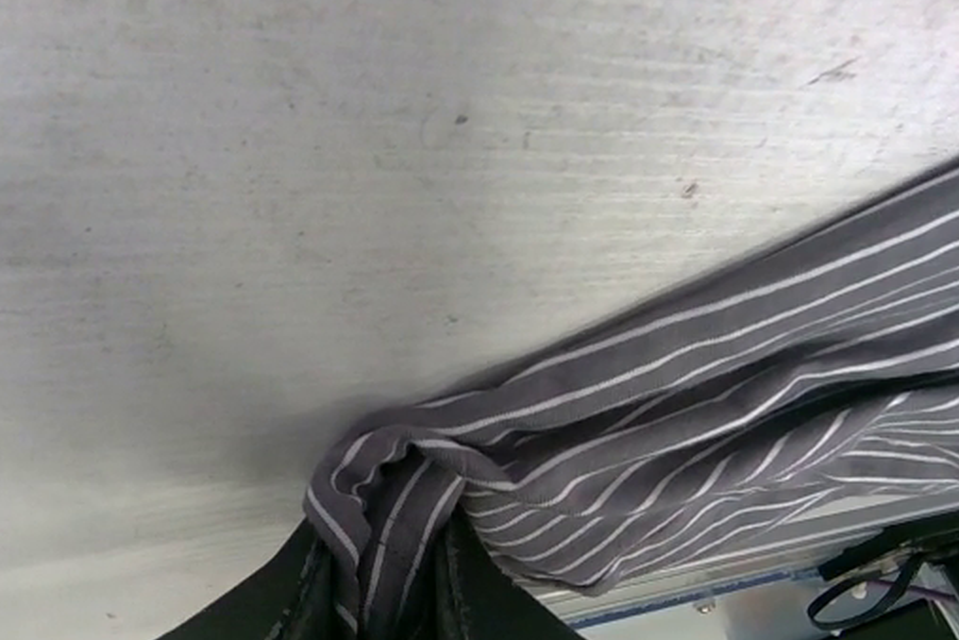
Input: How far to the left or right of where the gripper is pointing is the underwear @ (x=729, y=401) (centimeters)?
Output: 6.4 centimeters right, approximately.
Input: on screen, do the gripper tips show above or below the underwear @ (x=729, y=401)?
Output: The gripper tips appear below the underwear @ (x=729, y=401) in the image.
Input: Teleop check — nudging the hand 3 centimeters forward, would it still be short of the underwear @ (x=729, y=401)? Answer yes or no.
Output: no
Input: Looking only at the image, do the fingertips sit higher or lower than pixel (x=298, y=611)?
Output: The fingertips are higher in the image.
